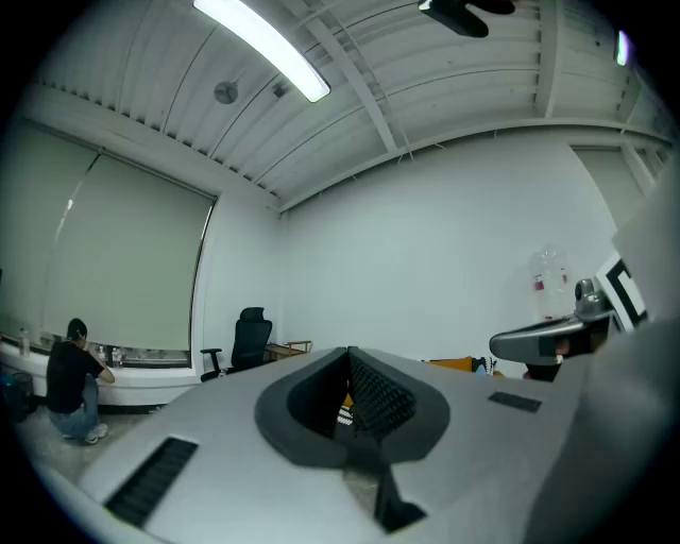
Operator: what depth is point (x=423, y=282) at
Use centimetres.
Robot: around 123.6 cm
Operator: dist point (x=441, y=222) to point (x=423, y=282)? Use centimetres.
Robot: around 54.7 cm
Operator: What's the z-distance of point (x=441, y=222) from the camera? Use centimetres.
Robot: around 123.2 cm
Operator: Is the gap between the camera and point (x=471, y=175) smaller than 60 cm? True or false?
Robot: false
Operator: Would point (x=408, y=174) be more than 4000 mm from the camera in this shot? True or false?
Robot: false
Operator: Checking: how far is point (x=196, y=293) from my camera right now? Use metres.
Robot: around 1.329 m
